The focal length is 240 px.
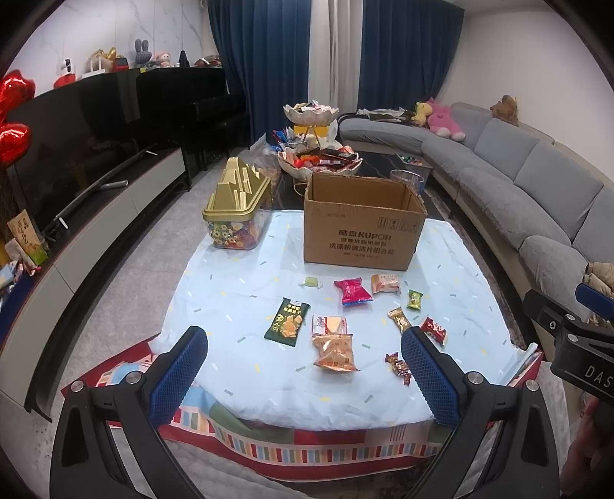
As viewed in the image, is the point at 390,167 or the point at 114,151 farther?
the point at 114,151

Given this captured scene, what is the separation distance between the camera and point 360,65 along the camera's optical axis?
1.955m

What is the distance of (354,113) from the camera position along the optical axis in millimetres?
2127

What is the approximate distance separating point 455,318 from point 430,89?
2.973m

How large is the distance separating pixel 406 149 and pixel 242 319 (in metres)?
2.072

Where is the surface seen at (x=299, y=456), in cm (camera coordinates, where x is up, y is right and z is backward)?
(-34.3, -0.8, -30.7)

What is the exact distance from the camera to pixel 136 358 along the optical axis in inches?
12.50

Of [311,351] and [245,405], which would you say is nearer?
[245,405]

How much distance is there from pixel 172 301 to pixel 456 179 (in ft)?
5.379

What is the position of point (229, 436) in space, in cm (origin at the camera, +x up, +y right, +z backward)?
(-26.1, -11.1, -26.7)

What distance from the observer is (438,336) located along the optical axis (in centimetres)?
35.3

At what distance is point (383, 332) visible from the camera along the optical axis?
0.385 m

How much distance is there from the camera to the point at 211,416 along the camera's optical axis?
273 millimetres

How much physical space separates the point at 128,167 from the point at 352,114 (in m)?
2.177

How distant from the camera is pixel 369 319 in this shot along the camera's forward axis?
15.98 inches

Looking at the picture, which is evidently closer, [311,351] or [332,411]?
[332,411]

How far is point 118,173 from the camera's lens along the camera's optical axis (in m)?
1.185

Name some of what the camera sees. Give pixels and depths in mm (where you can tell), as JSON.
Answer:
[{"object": "light blue cloth", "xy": [238, 284], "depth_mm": 466}, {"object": "pink packet", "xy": [352, 291], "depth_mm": 418}, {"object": "TV cabinet", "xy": [96, 215]}, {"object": "gold-lidded candy jar", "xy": [240, 207], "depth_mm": 486}, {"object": "open cardboard box", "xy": [362, 227], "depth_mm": 429}, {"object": "orange packet", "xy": [334, 351], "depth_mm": 318}]
